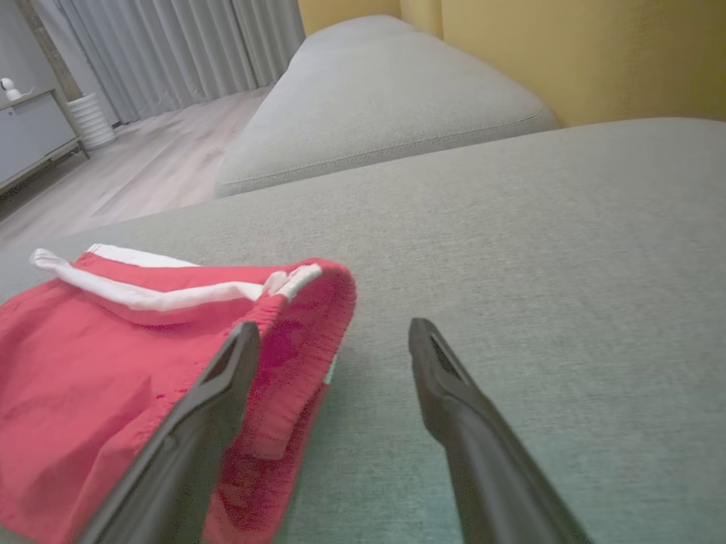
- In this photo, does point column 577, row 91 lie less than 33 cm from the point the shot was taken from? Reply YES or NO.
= NO
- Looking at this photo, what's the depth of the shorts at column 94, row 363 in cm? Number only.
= 19
